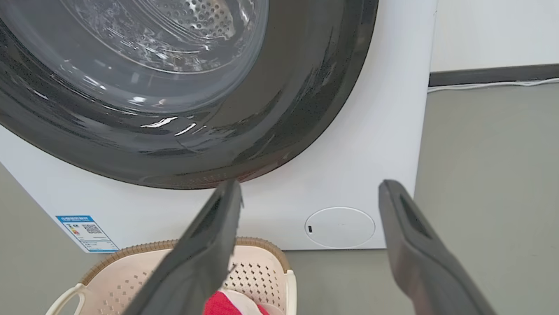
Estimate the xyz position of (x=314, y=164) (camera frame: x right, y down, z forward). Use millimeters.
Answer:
(48, 10, 470)

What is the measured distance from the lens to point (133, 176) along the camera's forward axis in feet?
1.56

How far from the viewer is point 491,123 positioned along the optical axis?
70.2 cm

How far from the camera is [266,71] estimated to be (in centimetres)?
34.2

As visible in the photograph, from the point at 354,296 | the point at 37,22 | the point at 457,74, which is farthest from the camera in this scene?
the point at 457,74

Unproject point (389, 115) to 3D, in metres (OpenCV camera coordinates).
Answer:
(0.131, -0.050, 0.401)

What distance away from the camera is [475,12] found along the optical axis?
69.6 centimetres

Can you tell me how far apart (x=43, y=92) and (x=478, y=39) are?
2.707 feet

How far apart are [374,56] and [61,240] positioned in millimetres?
727

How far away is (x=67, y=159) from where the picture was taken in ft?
1.55

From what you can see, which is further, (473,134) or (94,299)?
(473,134)

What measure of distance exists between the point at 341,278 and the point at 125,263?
1.066ft

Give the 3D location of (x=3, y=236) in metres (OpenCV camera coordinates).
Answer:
(-0.598, 0.170, 0.787)

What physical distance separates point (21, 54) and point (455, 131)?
744mm

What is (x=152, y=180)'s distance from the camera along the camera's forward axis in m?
0.48

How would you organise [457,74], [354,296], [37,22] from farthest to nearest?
[457,74] → [354,296] → [37,22]

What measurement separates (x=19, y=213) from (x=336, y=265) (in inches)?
28.84

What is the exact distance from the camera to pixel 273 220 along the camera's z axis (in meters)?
0.57

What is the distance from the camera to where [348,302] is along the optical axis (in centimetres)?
53.1

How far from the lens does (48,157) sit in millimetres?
517

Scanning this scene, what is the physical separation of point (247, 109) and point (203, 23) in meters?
0.10

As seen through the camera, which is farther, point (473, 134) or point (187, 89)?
point (473, 134)

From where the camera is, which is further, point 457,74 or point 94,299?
point 457,74
